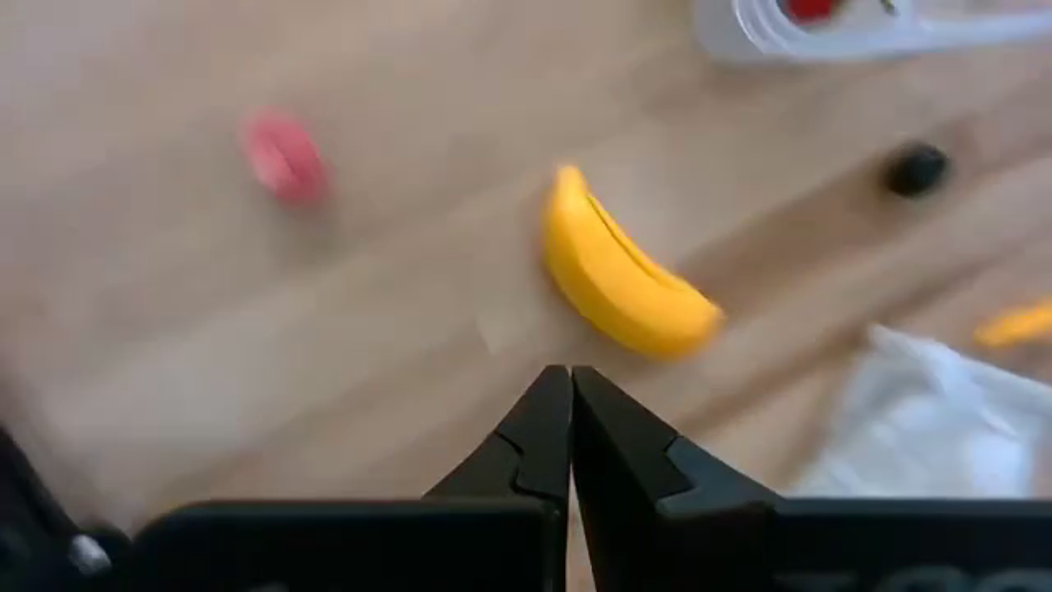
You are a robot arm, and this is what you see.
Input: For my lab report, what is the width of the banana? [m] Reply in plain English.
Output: Best guess: 0.037 m.
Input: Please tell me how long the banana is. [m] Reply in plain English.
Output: close to 0.089 m
